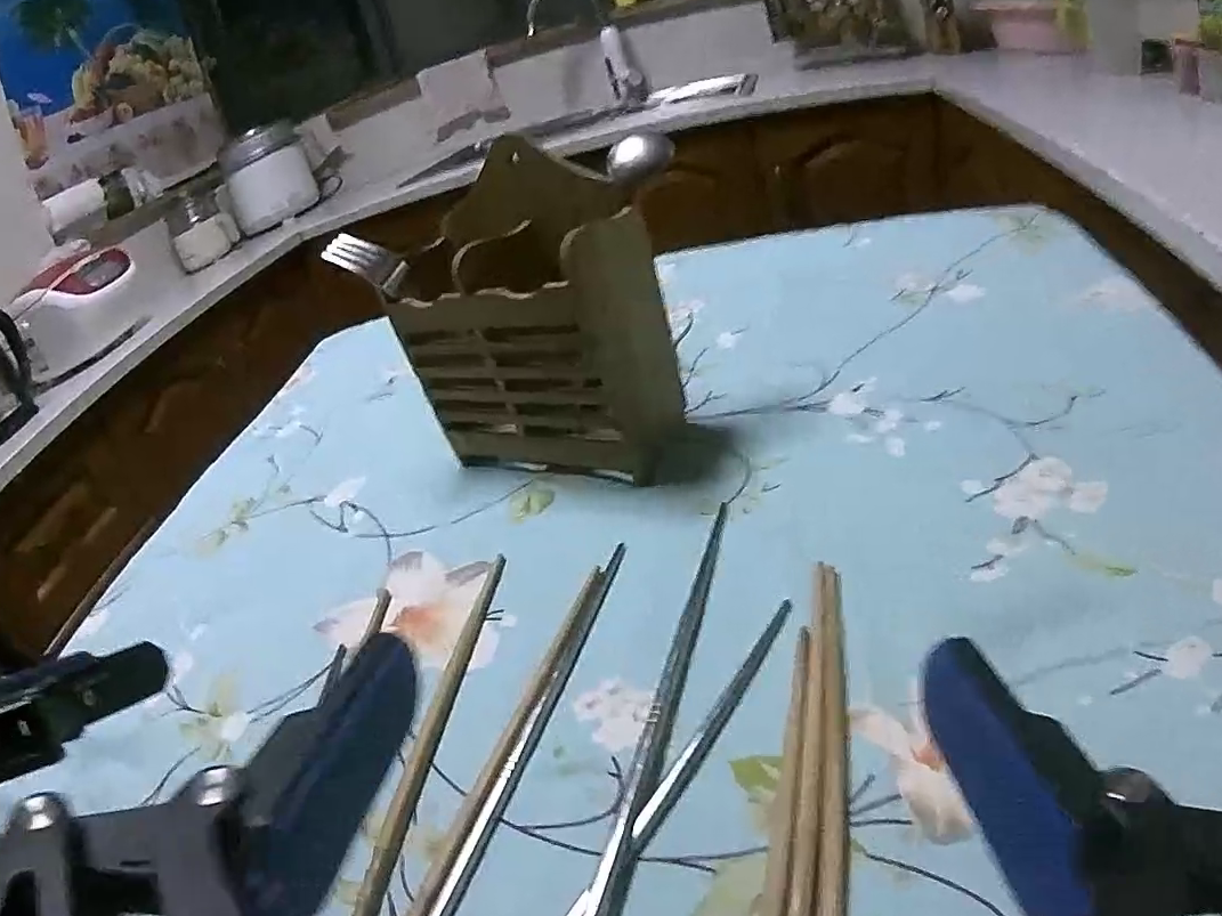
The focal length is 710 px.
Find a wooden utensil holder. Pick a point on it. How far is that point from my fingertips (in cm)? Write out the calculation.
Where the fingertips would meet: pixel (672, 642), depth ≈ 12.9 cm
Wooden utensil holder: pixel (559, 373), depth ≈ 35.1 cm
Ahead = object depth − fingertip depth = 35.1 − 12.9 = 22.2 cm
Right of the fingertips ≈ -5.5 cm
Down from the fingertips ≈ -7.4 cm
Distance = √(ahead² + right² + down²) = √(22.2² + (-5.5)² + (-7.4)²) = 24.0 cm
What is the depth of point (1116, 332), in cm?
37.5
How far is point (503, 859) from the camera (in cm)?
20.9
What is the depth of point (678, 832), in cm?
20.7
